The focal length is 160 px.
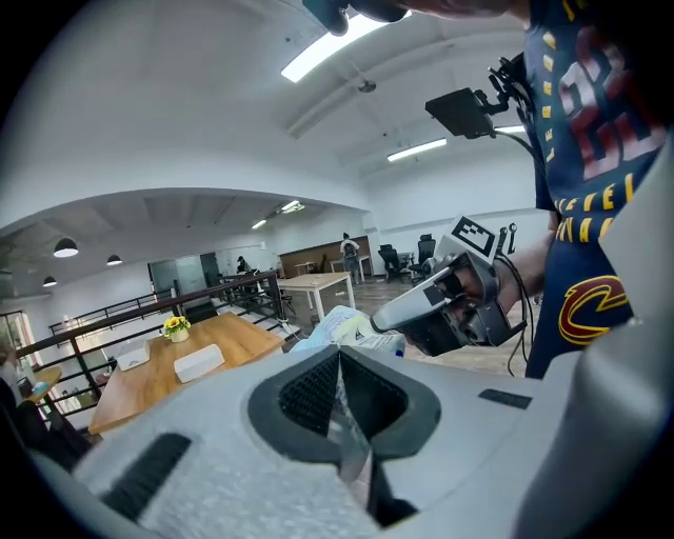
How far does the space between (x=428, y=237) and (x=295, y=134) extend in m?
3.582

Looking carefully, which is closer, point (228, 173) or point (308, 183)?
point (228, 173)

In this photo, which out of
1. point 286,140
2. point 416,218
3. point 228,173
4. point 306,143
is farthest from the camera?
point 416,218

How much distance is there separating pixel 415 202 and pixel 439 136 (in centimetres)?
170.1

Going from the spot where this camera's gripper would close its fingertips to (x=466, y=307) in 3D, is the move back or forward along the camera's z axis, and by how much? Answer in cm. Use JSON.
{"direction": "forward", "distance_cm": 4.6}

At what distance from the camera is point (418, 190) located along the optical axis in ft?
11.698

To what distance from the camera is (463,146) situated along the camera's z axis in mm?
2589

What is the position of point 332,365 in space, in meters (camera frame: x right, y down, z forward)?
(-0.003, 0.063, 0.092)

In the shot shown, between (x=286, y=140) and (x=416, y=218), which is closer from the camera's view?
(x=286, y=140)

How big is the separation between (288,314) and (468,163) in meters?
5.318

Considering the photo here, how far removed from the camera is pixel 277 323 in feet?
7.135

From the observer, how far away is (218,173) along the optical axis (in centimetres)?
151.4

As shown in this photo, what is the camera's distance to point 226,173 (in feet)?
5.242

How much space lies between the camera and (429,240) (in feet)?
11.133

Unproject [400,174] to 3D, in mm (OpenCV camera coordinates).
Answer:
(1688, -2524, 3711)

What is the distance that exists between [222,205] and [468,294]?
244.38 inches

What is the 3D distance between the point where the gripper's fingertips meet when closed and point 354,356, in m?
0.017

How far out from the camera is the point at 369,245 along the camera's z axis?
482.4 centimetres

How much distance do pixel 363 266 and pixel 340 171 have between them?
2933 mm

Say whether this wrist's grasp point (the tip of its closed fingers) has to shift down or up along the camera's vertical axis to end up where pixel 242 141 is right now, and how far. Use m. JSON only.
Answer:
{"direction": "up", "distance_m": 1.934}

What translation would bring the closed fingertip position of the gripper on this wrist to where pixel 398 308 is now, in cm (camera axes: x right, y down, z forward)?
(5.5, -1.2, 4.5)

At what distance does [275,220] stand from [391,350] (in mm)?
7323

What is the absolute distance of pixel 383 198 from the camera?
4.176 m

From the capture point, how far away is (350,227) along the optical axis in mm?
5040

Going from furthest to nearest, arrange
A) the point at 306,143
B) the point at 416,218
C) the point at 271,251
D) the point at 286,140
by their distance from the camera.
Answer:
the point at 271,251 > the point at 416,218 > the point at 306,143 > the point at 286,140

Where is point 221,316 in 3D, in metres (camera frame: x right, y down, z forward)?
(-1.035, 0.429, 1.206)

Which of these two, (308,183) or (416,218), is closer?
(308,183)
